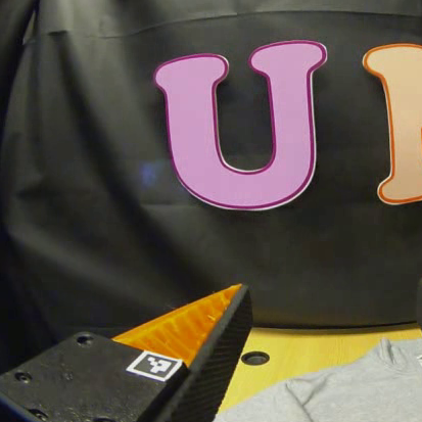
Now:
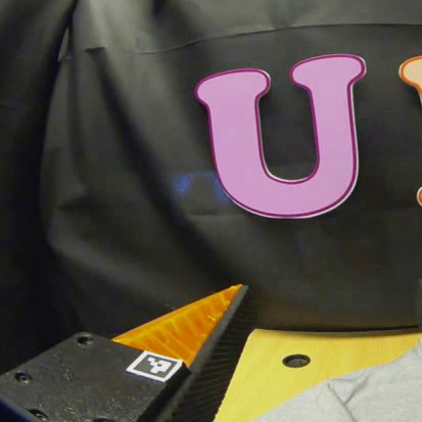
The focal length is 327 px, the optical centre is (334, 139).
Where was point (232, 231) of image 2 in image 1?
[187, 222]
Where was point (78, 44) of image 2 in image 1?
[42, 27]
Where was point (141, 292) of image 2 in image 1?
[98, 285]
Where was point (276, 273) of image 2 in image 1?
[231, 267]
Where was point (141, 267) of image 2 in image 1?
[97, 258]
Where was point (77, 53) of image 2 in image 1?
[40, 36]
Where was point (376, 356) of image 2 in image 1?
[336, 355]
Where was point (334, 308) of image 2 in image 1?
[292, 304]
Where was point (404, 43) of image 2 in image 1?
[370, 32]
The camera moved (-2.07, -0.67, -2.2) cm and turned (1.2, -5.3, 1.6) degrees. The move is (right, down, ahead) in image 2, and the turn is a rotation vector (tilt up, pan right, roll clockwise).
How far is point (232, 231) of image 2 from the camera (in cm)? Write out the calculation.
Match in image 1: (187, 222)
Lens distortion: too large to triangulate
Depth by eye ≈ 58.5 cm
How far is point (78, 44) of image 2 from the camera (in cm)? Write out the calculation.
Match in image 1: (42, 27)
Lens distortion: too large to triangulate
Depth by eye ≈ 58.5 cm
